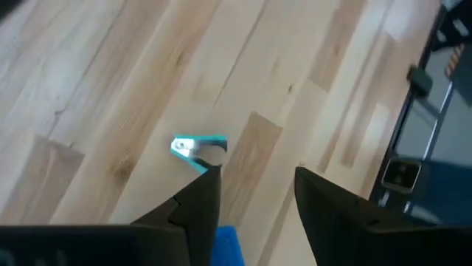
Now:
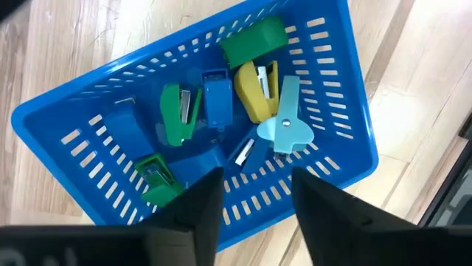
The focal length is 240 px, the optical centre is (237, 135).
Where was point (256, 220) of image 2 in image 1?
out of view
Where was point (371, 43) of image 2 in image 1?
[266, 229]
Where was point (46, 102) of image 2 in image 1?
out of view
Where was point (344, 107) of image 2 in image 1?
out of view
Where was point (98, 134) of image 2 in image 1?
out of view
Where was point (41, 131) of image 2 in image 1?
out of view
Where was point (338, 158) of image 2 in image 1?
out of view
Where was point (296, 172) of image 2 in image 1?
on the gripper
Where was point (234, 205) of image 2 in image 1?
out of view
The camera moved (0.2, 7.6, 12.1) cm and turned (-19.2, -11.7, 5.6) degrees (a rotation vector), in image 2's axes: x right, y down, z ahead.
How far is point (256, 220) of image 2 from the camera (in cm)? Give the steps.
In image 1: out of view, so can't triangulate
Estimated depth ≈ 14.2 cm
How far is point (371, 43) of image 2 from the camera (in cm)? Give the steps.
In image 1: (266, 229)
Lens distortion: small
Without the rotation = (266, 229) rotated by (19.2, 11.7, -5.6) degrees = (319, 141)
Parallax in y = 141 - 43 = 98 px
Pixels from centre = 141 - 135 = 6 px
Depth = (focal length * move down - pixels from centre * move ahead) / parallax = (240 * 7.6 - 6 * 12.1) / 98 = (1824 - 72.6) / 98 = 1751.4 / 98 = 17.9 cm
